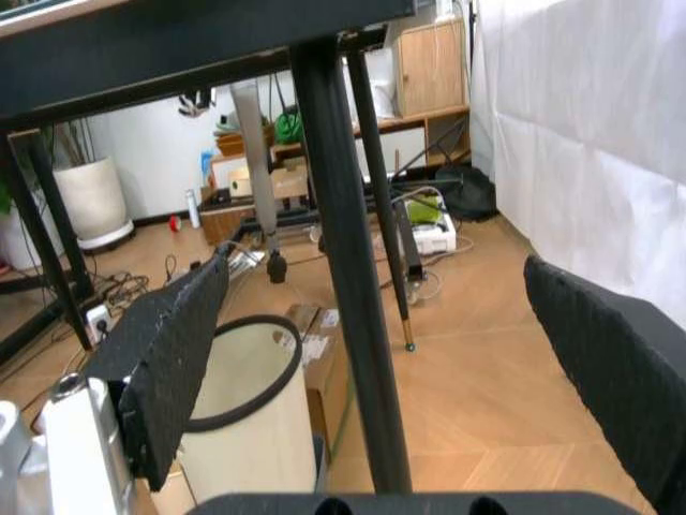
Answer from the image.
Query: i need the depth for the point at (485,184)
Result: About 2019 mm
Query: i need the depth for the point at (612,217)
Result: About 923 mm
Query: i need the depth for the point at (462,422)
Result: About 925 mm
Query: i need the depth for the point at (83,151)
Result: About 2679 mm
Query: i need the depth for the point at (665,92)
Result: About 748 mm
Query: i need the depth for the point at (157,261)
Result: About 2284 mm
